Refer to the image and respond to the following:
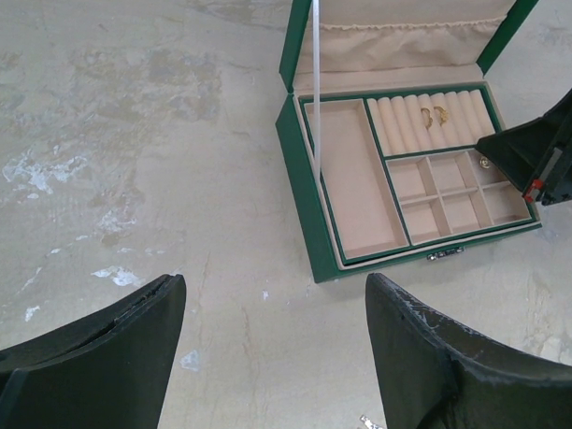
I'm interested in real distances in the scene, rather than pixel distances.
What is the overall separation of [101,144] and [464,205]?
0.354 meters

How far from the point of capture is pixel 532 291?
0.439 metres

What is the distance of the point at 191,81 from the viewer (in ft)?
1.355

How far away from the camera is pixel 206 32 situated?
0.434 meters

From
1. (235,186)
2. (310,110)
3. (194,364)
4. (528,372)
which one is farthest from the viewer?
(235,186)

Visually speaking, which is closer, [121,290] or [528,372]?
[528,372]

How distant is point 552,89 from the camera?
21.07 inches

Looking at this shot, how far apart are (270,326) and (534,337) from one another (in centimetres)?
28.9

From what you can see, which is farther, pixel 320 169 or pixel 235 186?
pixel 235 186

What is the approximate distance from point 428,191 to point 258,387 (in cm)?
24.0

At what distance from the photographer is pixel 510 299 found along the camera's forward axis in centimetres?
42.9

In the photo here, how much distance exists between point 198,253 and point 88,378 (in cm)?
29.1

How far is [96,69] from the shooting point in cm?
39.3

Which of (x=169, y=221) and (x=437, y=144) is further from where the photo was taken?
(x=437, y=144)

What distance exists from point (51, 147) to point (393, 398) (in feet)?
1.202

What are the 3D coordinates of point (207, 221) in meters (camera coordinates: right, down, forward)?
(-0.073, 0.006, 0.377)

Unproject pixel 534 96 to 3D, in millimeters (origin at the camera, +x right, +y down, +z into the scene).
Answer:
(331, -157, 523)

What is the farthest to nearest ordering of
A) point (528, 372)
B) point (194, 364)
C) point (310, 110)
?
point (310, 110)
point (194, 364)
point (528, 372)

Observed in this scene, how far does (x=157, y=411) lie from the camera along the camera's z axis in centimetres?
11.9

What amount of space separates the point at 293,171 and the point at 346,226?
7.6 centimetres

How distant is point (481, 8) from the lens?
0.370 metres

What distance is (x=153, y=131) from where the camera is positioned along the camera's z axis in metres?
0.389

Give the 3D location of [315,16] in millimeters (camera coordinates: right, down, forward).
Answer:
(22, -144, 291)
